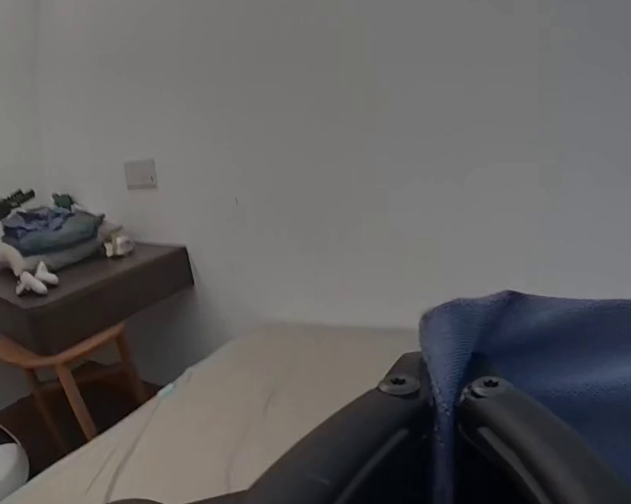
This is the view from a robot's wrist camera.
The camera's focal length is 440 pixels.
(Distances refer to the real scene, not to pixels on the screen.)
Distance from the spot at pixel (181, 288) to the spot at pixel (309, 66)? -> The distance is about 83.3 cm.
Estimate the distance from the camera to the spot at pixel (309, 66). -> The depth is 106.2 cm.
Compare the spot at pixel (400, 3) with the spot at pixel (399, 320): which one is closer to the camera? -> The closer one is the spot at pixel (400, 3).
